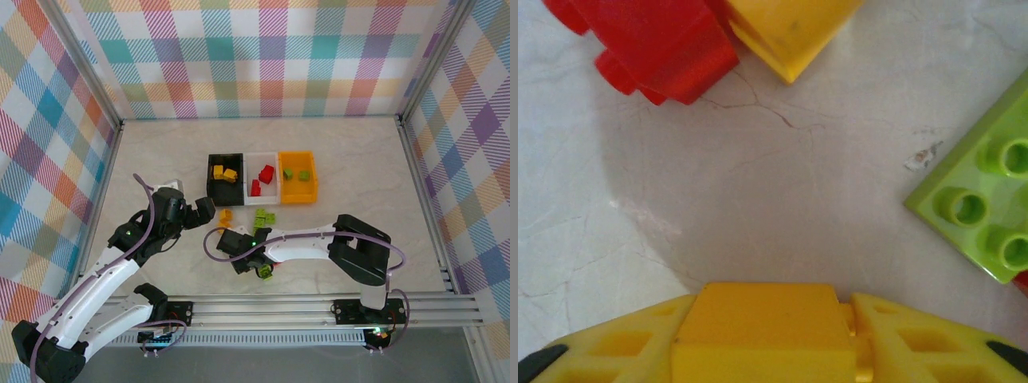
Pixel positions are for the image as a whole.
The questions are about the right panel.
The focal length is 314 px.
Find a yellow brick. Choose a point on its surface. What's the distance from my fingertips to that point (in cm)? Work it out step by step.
Where the fingertips would meet: at (774, 310), depth: about 9.3 cm
Yellow brick: at (761, 315), depth: about 7.4 cm
Forward = object depth - fingertip depth = 7.4 - 9.3 = -1.9 cm
Right of the fingertips: about -0.3 cm
Down from the fingertips: about -0.6 cm
Total distance = sqrt(forward^2 + right^2 + down^2) = sqrt((-1.9)^2 + (-0.3)^2 + (-0.6)^2) = 2.0 cm
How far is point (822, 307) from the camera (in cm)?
7.8
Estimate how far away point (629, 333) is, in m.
0.070
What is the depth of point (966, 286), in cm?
9.1
